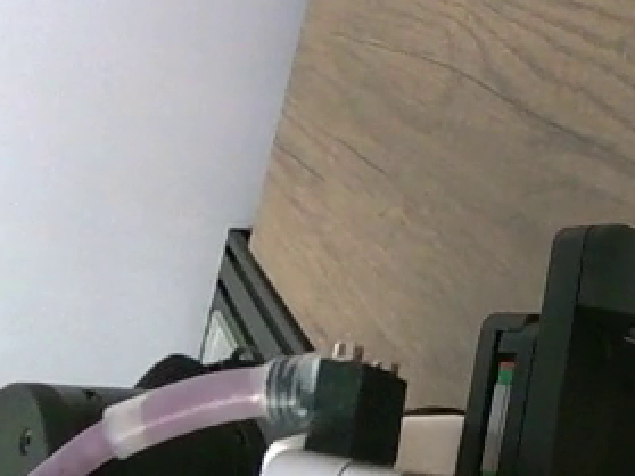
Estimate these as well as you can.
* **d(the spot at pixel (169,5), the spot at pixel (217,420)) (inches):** 21.2
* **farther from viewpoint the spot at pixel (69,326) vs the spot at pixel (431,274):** spot at pixel (69,326)
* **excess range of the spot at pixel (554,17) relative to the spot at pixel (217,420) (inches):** 7.1
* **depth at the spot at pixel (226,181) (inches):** 28.3
